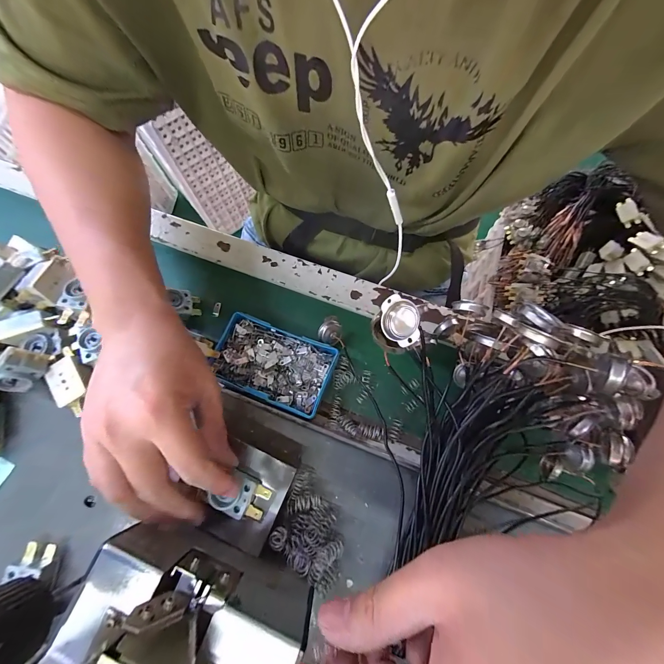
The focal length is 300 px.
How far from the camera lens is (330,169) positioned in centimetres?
26.4

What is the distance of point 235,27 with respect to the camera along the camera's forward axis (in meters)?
0.178

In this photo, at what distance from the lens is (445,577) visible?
12.0 centimetres

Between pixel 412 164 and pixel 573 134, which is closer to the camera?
pixel 573 134

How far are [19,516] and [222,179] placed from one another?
0.959m

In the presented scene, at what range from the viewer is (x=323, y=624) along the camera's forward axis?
5.28 inches

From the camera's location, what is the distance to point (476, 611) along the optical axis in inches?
4.33

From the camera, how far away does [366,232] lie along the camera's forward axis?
338 mm

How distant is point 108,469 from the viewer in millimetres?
175

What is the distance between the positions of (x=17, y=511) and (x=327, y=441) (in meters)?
0.264

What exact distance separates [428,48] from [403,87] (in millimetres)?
22

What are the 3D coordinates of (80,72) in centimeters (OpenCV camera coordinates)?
(-17.8, -18.4, 21.1)

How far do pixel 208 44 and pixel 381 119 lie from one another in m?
0.132

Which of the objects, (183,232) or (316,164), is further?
(183,232)

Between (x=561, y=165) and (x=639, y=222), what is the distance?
0.593 m

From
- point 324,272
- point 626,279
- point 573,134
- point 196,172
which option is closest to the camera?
point 573,134

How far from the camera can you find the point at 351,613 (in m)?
0.133

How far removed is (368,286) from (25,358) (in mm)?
313

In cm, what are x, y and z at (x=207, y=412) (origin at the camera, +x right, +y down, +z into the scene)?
(-8.7, 5.6, 20.9)

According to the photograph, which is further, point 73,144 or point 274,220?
point 274,220

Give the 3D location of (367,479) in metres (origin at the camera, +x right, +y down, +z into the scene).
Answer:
(0.030, 0.126, 0.255)

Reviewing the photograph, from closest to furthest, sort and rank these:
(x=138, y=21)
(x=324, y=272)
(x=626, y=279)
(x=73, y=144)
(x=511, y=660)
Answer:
1. (x=511, y=660)
2. (x=138, y=21)
3. (x=73, y=144)
4. (x=324, y=272)
5. (x=626, y=279)

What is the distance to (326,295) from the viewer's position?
1.089 ft
